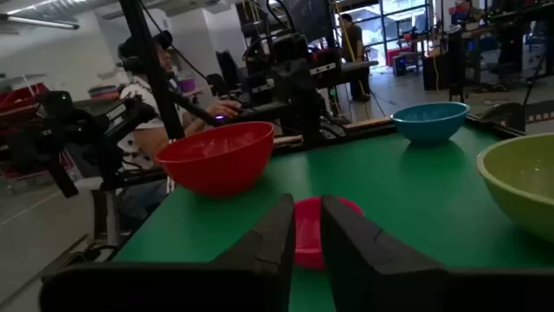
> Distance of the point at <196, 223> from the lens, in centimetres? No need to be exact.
51 centimetres
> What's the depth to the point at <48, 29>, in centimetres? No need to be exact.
358 centimetres
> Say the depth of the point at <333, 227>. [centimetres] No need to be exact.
8 centimetres
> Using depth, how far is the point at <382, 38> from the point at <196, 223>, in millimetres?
5269 millimetres
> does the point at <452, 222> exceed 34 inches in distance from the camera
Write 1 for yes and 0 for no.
0
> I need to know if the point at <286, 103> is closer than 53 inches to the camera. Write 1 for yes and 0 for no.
1
